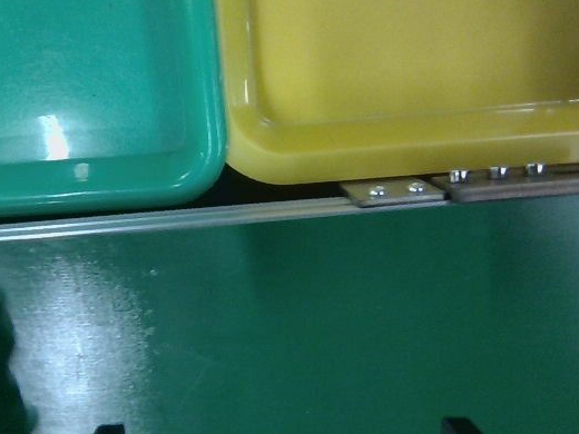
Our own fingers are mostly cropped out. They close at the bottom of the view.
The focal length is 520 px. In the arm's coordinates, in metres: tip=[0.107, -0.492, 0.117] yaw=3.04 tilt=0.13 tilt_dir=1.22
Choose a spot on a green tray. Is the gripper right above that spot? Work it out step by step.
Green tray: at (40, 96)
Going straight down, the gripper lands at: (274, 356)
Offset right in the picture ≈ -0.107 m
Offset up in the picture ≈ 0.108 m
Picture right, in the arm's axes = (cos(yaw), sin(yaw)) = (cos(3.04), sin(3.04)) = (-0.995, 0.101)
Picture up, in the arm's axes = (-sin(yaw), cos(yaw)) = (-0.101, -0.995)
Move = offset right × picture right + offset up × picture up = -0.107 × (-0.995, 0.101) + 0.108 × (-0.101, -0.995) = (0.096, -0.118) m
New position = tip + move = (0.107, -0.492) + (0.096, -0.118) = (0.203, -0.610) m
Length of the move = √(0.096² + (-0.118)²) = 0.152 m
Lined up (within 0.02 m)? 0.152 ≥ 0.02, so no
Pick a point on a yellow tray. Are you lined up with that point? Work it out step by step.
Yellow tray: at (359, 78)
Going straight down, the gripper lands at: (274, 356)
Offset right in the picture ≈ 0.042 m
Offset up in the picture ≈ 0.112 m
Picture right, in the arm's axes = (cos(yaw), sin(yaw)) = (cos(3.04), sin(3.04)) = (-0.995, 0.101)
Picture up, in the arm's axes = (-sin(yaw), cos(yaw)) = (-0.101, -0.995)
Move = offset right × picture right + offset up × picture up = 0.042 × (-0.995, 0.101) + 0.112 × (-0.101, -0.995) = (-0.053, -0.107) m
New position = tip + move = (0.107, -0.492) + (-0.053, -0.107) = (0.054, -0.599) m
Length of the move = √((-0.053)² + (-0.107)²) = 0.119 m
Lined up (within 0.02 m)? 0.119 ≥ 0.02, so no
